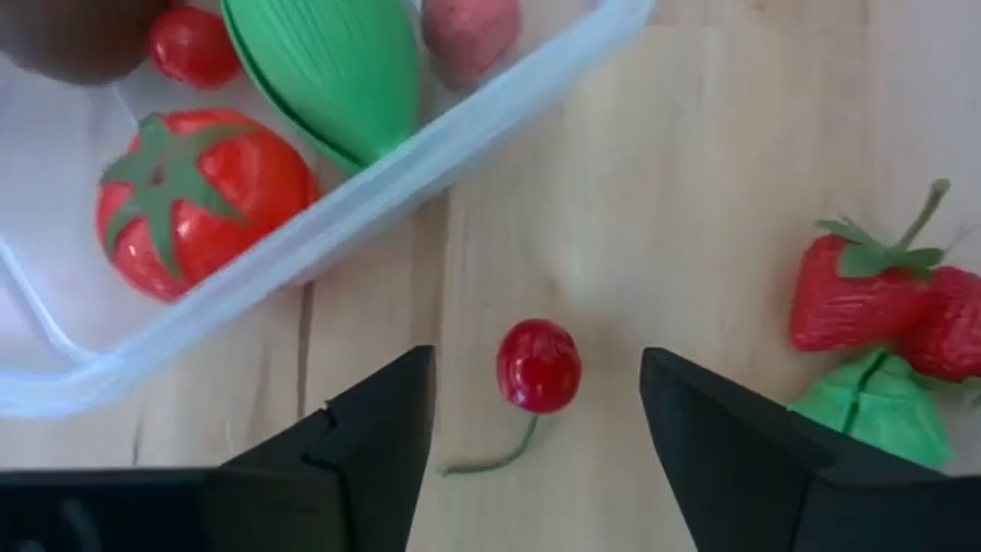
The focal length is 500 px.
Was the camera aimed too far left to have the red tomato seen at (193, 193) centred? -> No.
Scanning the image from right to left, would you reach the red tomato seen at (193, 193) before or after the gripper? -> After.
